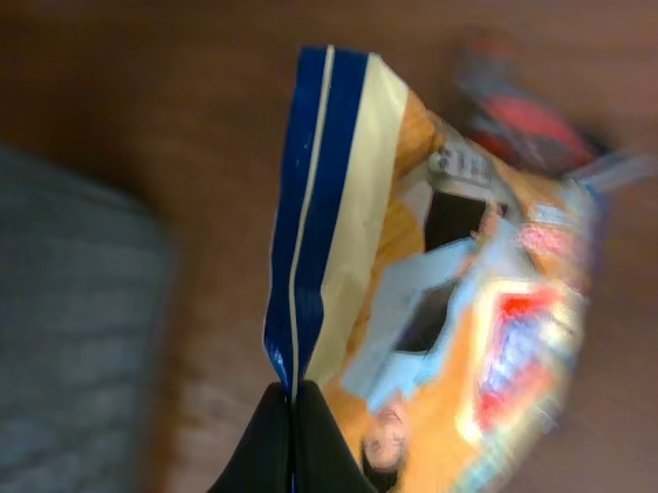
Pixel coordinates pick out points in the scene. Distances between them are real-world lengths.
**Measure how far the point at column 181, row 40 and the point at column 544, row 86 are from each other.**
29.0 cm.

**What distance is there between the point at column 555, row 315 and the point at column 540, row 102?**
13.2 cm.

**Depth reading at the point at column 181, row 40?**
37.9 cm.

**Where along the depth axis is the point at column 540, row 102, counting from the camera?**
28.3 cm.

